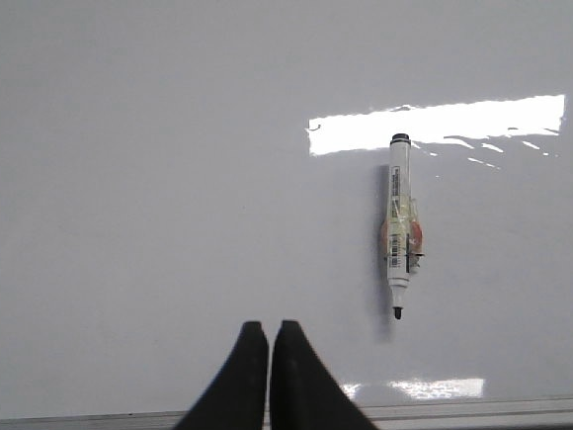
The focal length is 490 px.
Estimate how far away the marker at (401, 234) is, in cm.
36.0
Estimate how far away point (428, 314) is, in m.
0.340
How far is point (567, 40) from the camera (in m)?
0.425
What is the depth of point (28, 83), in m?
0.413
